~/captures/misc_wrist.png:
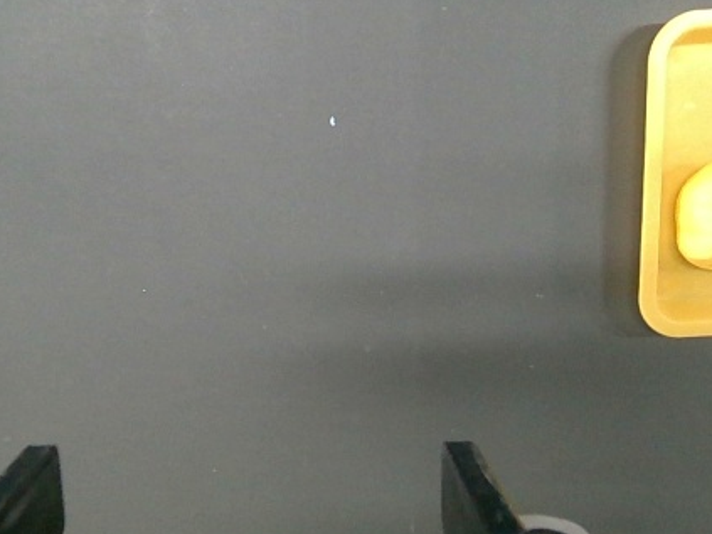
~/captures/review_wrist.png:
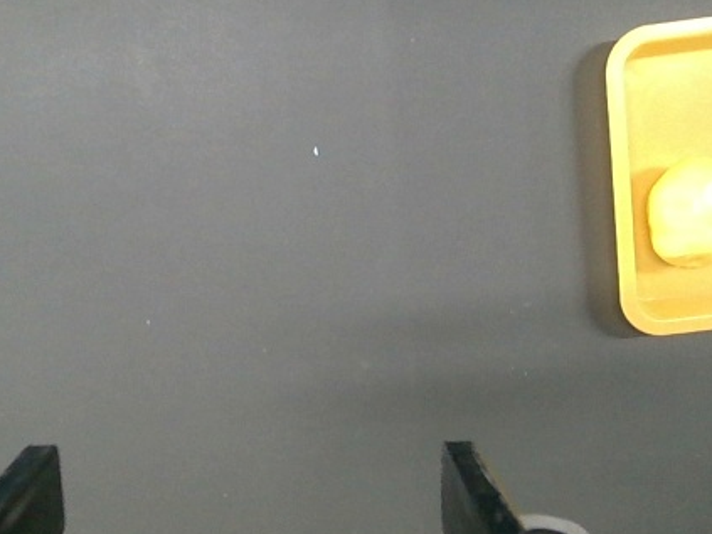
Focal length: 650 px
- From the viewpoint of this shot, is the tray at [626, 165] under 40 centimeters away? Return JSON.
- {"value": false}
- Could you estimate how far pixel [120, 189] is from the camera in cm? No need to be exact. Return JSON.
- {"value_cm": 57}
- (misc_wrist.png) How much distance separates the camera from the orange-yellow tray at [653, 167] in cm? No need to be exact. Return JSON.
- {"value_cm": 54}
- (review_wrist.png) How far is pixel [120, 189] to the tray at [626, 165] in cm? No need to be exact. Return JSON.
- {"value_cm": 44}
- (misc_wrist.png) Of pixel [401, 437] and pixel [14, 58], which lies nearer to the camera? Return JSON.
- {"value": "pixel [14, 58]"}
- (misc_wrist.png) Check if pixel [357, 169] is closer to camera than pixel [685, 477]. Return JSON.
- {"value": true}
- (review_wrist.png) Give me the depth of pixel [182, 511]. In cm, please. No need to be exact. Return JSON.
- {"value_cm": 63}
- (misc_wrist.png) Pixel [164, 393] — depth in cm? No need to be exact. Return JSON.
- {"value_cm": 59}
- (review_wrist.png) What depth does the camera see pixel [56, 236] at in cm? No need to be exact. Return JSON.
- {"value_cm": 57}
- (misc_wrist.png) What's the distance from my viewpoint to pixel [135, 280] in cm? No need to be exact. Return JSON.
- {"value_cm": 56}
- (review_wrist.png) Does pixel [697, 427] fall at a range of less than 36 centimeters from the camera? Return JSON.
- {"value": false}
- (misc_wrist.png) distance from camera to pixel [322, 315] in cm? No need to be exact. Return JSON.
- {"value_cm": 58}
